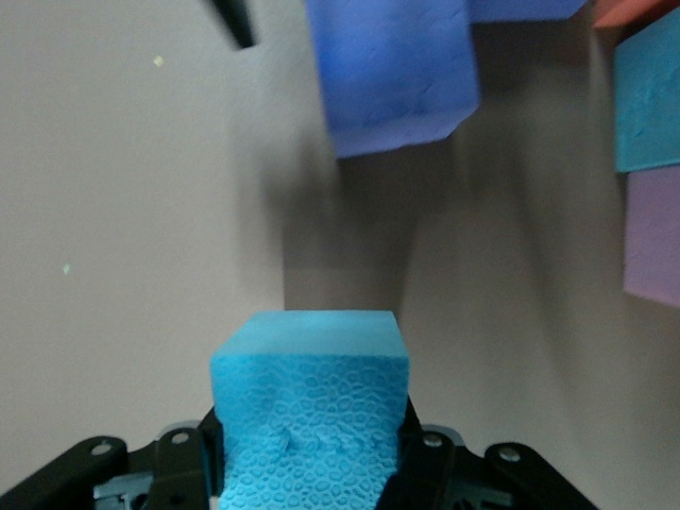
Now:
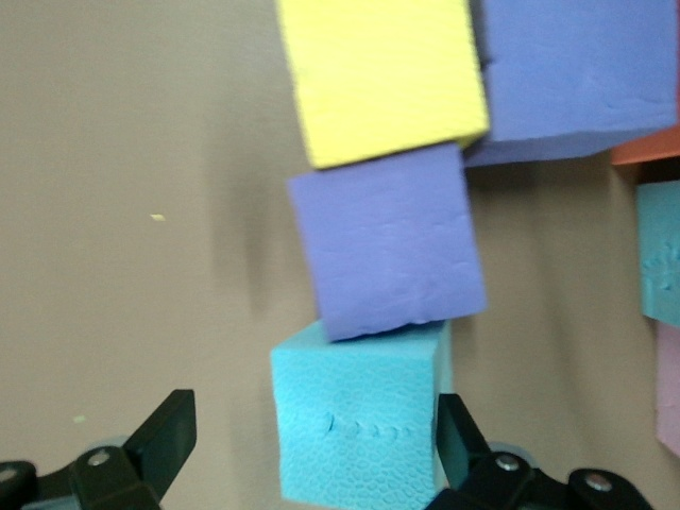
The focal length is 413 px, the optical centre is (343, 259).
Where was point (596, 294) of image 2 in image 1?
[575, 151]
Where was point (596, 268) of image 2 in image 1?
[575, 125]
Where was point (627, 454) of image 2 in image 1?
[597, 306]
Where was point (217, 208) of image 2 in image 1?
[219, 55]
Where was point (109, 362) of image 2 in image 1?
[102, 211]
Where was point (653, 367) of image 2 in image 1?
[623, 222]
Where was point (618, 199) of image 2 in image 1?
[598, 59]
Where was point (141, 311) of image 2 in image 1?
[138, 158]
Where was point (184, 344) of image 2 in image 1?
[179, 193]
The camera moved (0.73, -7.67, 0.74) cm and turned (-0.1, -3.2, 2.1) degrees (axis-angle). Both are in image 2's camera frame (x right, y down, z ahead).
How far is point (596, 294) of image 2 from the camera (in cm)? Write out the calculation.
In image 1: (575, 151)
Lens distortion: small
With the camera's turn undone = (575, 151) rotated by (0.1, 3.2, -2.1) degrees = (602, 137)
Disparity in y = 137 − 294 = -157 px
Pixels from centre = 137 − 259 = -122 px
Depth = (focal length × move down − pixels from centre × move ahead) / disparity = (413 × (-7.67) − (-122) × 0.74) / (-157) = (-3167.71 − (-90.28)) / (-157) = -3077.43 / (-157) = 19.6 cm
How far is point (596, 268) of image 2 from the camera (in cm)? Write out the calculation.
In image 1: (575, 125)
Lens distortion: small
With the camera's turn undone = (575, 125) rotated by (0.1, 3.2, -2.1) degrees = (601, 111)
Disparity in y = 111 − 268 = -157 px
Pixels from centre = 111 − 259 = -148 px
Depth = (focal length × move down − pixels from centre × move ahead) / disparity = (413 × (-7.67) − (-148) × 0.74) / (-157) = (-3167.71 − (-109.52)) / (-157) = -3058.19 / (-157) = 19.5 cm
